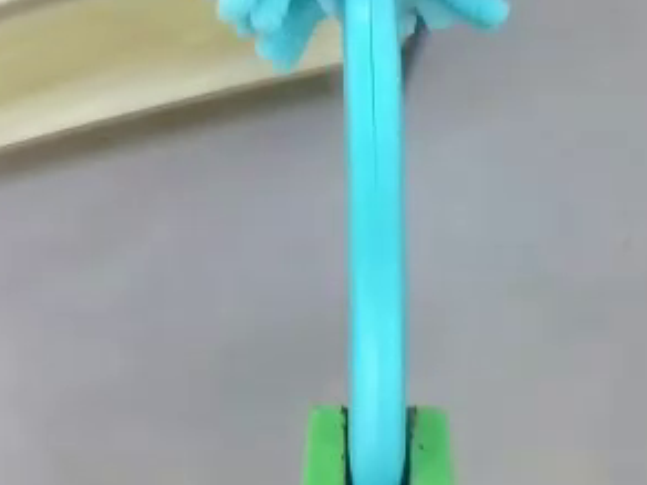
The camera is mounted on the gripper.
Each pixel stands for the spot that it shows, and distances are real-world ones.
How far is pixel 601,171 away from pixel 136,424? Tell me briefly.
About 38.3 cm apart.
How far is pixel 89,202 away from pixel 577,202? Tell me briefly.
About 35.1 cm apart.
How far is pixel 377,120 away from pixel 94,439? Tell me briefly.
About 48.8 cm apart.
